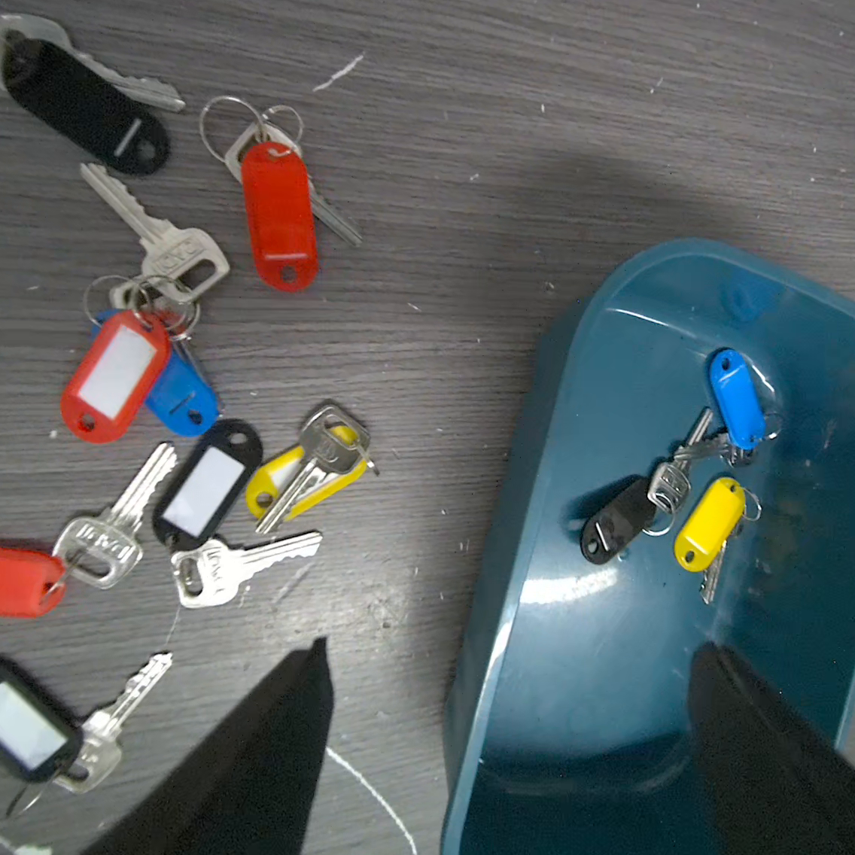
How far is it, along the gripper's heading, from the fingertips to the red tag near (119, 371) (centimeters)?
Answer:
9.3 centimeters.
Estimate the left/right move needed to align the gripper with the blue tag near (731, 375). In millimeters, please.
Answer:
About 114 millimeters to the right.
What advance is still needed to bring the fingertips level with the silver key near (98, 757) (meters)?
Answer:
Approximately 0.047 meters.
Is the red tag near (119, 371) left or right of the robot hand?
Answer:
Left, judging by the image.
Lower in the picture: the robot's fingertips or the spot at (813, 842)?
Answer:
The spot at (813, 842) is lower in the picture.
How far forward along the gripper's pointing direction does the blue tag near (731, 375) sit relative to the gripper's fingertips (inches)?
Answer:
6.4 inches from the fingertips.
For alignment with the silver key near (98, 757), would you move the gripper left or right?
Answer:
Should be left.
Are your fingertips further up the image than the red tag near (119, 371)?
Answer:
No.
